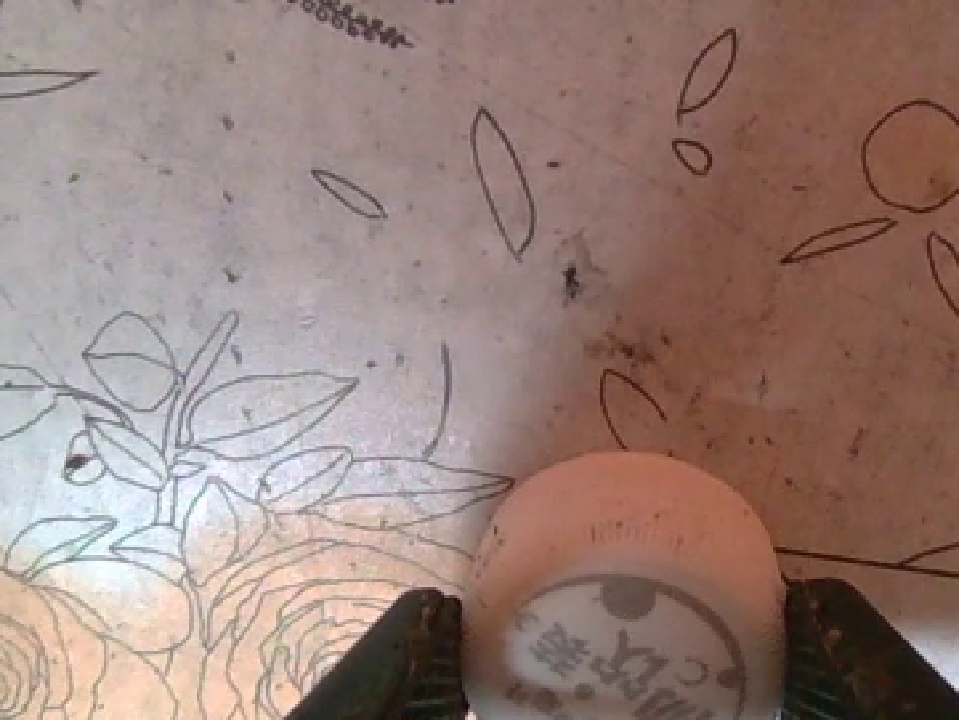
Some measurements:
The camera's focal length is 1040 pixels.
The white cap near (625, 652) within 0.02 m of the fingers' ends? yes
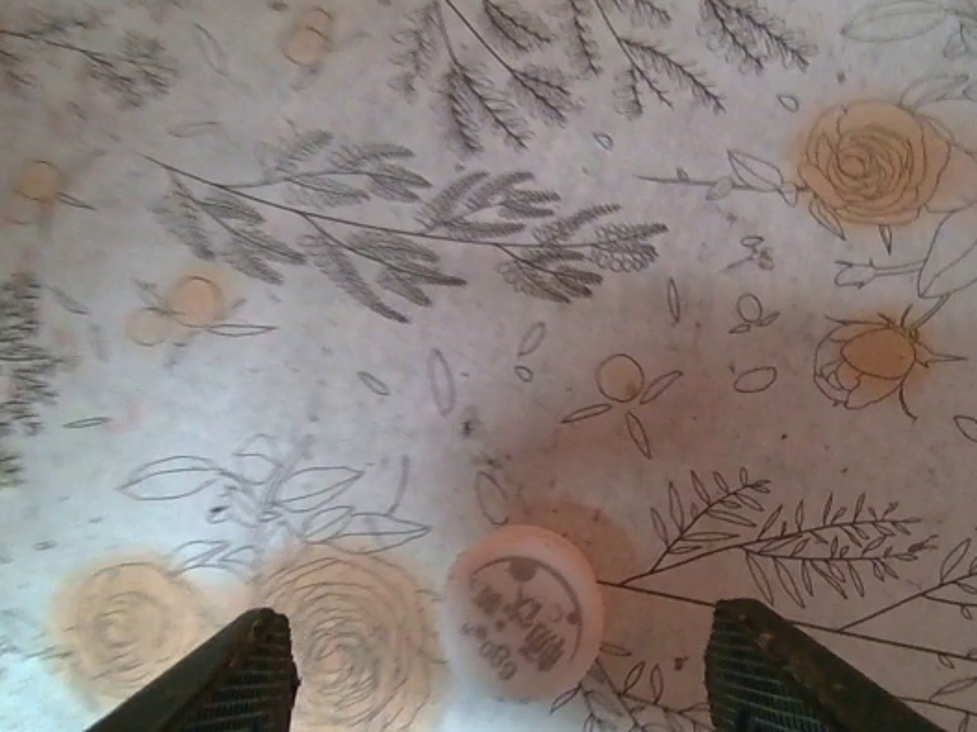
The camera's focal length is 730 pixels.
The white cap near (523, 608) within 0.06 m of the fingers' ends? yes
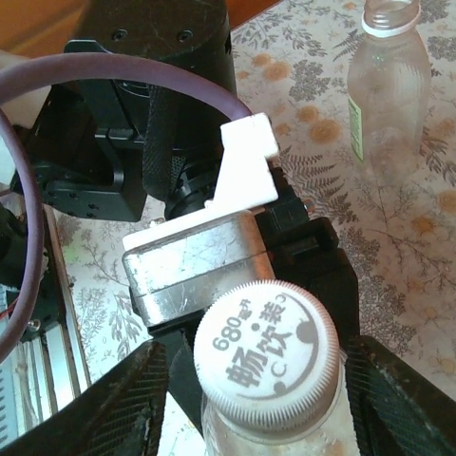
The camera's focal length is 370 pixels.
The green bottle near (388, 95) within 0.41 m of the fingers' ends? yes
